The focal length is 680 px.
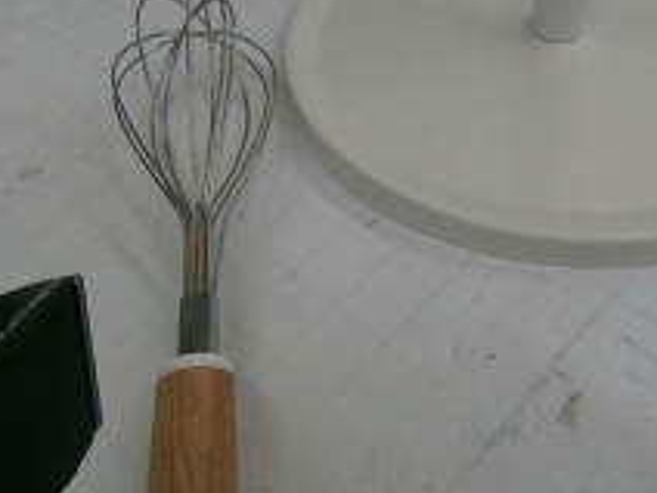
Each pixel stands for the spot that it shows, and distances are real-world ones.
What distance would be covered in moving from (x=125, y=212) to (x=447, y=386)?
12.3cm

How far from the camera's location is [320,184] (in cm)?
23.1

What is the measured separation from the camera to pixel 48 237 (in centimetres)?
22.5

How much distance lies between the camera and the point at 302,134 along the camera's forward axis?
0.815 ft

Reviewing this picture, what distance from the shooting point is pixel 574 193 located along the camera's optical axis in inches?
8.09

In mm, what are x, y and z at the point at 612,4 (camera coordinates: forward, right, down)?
(265, 111, -95)

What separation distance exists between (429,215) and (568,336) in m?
0.055

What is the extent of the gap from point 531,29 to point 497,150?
0.227ft

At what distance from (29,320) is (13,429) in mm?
12

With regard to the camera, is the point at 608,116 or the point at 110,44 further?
the point at 110,44

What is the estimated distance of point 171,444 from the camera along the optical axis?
0.506 feet

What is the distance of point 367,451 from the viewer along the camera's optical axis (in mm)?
169

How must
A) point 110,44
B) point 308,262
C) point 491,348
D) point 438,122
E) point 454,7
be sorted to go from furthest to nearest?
1. point 110,44
2. point 454,7
3. point 438,122
4. point 308,262
5. point 491,348

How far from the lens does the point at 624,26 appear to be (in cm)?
25.7

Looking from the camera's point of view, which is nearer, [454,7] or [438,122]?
[438,122]

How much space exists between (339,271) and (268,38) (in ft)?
0.421

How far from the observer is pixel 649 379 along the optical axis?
0.568 feet

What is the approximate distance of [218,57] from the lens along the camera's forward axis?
11.15 inches

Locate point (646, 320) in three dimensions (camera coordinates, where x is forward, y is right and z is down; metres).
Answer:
(0.184, 0.088, 0.021)

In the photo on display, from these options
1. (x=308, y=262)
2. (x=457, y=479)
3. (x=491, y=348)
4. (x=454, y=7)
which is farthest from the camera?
(x=454, y=7)

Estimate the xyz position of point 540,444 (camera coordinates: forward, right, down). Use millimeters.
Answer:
(166, 53, 50)

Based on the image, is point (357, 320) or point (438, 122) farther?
point (438, 122)

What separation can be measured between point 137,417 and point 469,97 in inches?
5.97
